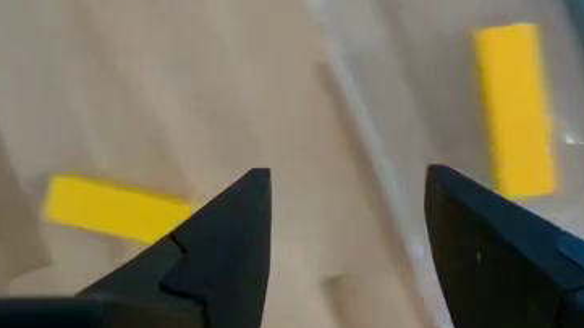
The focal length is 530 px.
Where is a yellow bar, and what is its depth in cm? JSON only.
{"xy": [513, 109], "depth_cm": 27.1}
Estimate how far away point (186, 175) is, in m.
0.295
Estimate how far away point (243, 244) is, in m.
0.078
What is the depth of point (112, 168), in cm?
29.5
